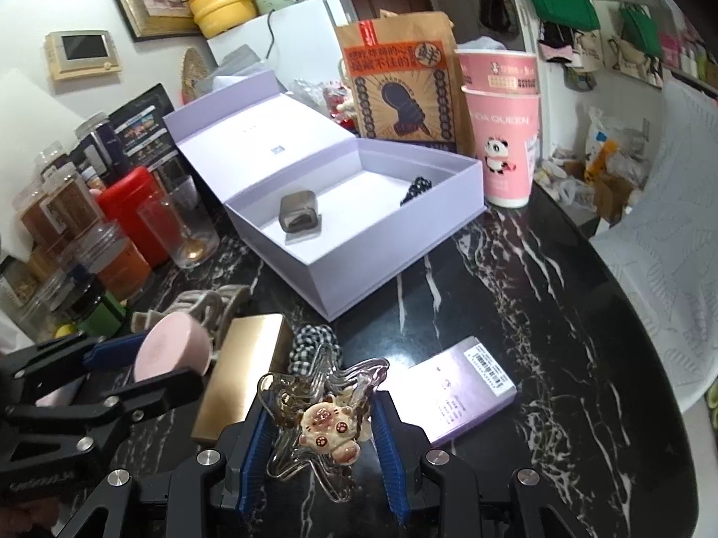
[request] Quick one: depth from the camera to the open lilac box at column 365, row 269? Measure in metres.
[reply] 0.246 metres.
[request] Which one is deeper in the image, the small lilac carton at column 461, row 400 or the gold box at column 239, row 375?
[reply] The gold box.
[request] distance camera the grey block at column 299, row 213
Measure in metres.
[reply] 0.336 metres.
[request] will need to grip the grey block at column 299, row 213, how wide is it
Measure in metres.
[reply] 0.045 metres.
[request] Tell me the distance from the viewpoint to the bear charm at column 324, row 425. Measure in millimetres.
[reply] 91 millimetres.
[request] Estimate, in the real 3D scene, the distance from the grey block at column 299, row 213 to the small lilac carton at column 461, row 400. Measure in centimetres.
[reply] 26.2 centimetres.
